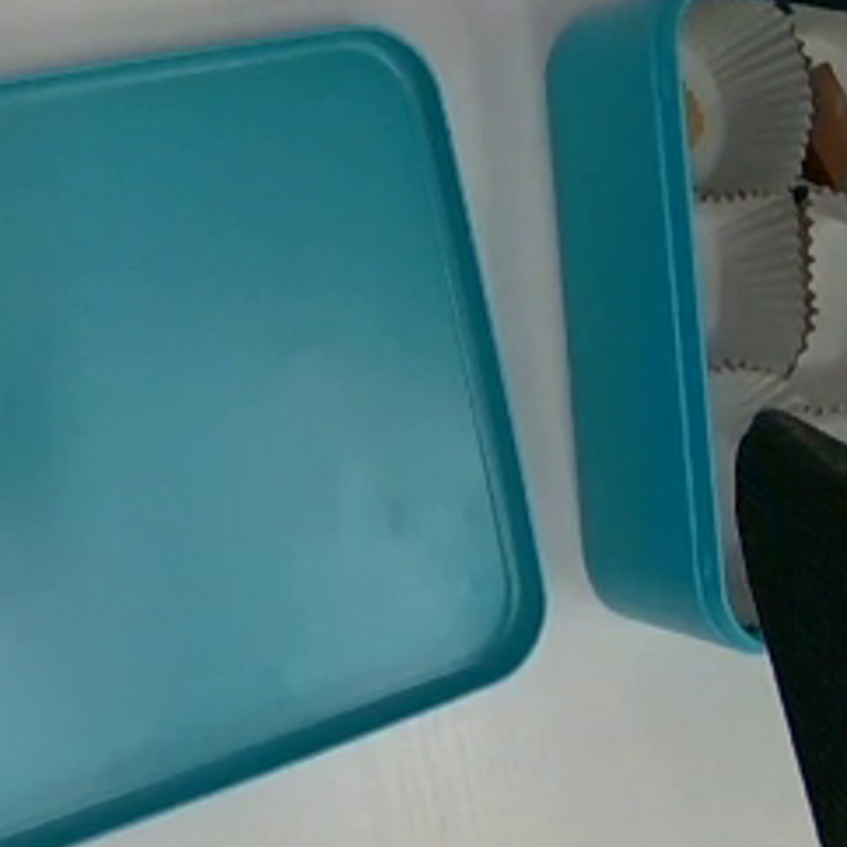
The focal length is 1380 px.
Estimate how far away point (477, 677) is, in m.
0.384
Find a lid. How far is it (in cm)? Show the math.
Position in the image: (159, 313)
Endpoints: (62, 73), (230, 782)
Apparent size = √((230 − 62)² + (782 − 73)²) = 729 px
Real size ≈ 18.7 cm
Distance = focal length × real size ÷ apparent size = 1380 × 18.7 ÷ 729 = 35.4 cm
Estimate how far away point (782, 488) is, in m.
0.136
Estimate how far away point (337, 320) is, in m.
0.377
